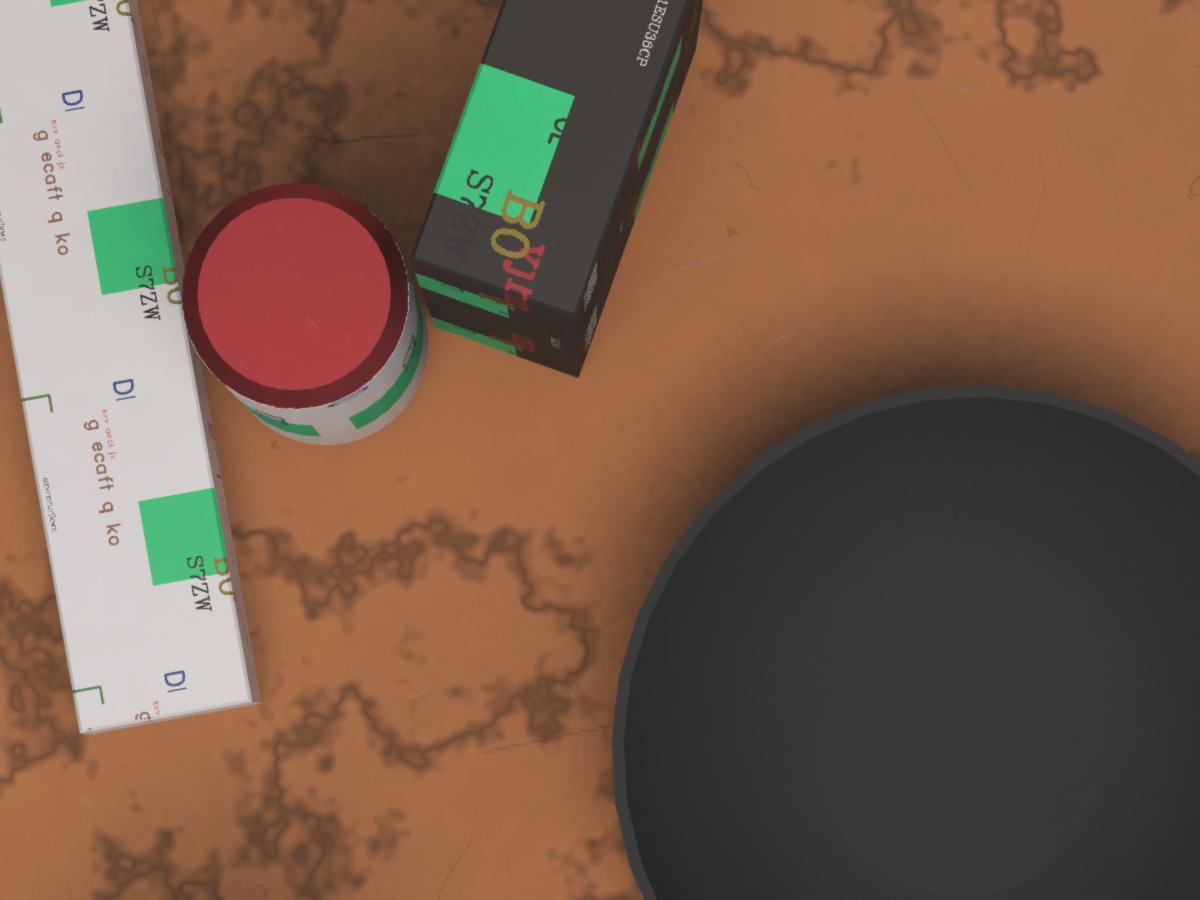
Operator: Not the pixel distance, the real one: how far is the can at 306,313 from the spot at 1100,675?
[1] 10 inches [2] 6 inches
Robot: 1
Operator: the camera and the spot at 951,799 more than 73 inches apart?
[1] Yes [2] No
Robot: 2
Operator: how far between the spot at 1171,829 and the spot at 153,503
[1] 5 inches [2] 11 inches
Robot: 2
